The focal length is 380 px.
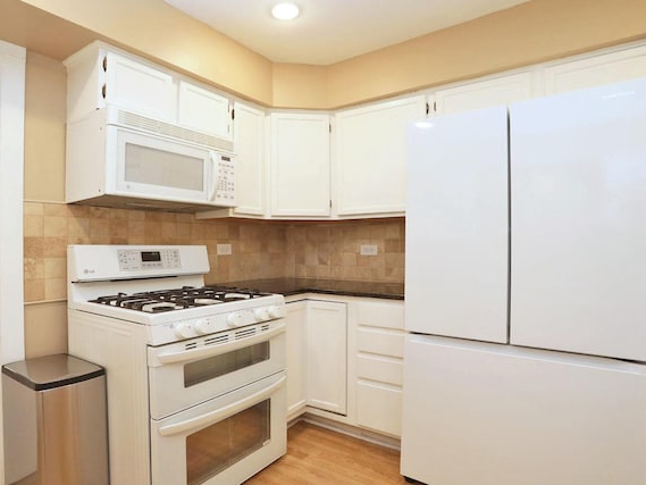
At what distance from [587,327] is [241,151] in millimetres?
1979

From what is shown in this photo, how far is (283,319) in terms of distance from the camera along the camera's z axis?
2.02 m

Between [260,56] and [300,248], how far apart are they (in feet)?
4.78

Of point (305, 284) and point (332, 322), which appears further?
point (305, 284)

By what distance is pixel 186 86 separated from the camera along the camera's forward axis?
2.04m

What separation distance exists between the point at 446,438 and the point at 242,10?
230cm

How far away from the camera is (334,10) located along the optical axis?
200 centimetres

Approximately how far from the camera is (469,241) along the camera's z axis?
167 centimetres

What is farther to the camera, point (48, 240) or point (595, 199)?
point (48, 240)

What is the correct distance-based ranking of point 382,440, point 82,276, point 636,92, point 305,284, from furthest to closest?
point 305,284 > point 382,440 > point 82,276 > point 636,92

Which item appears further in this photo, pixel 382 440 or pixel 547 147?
pixel 382 440

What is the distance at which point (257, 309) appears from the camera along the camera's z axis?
1.84m

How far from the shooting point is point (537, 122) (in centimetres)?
155

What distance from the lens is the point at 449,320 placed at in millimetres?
1715

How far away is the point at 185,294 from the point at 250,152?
99 centimetres

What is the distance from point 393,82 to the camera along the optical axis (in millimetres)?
2350

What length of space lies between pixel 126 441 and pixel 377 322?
132 centimetres

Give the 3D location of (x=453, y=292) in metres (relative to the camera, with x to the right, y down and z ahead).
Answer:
(0.58, 0.22, 1.70)

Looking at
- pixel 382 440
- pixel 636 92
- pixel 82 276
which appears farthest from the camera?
pixel 382 440

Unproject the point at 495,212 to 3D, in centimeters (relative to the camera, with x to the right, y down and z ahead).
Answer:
(72, -12, 162)

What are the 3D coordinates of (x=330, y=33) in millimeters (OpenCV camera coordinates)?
(45, -1211, 2222)

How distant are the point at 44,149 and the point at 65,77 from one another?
1.25ft

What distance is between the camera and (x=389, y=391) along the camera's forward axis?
2143 millimetres
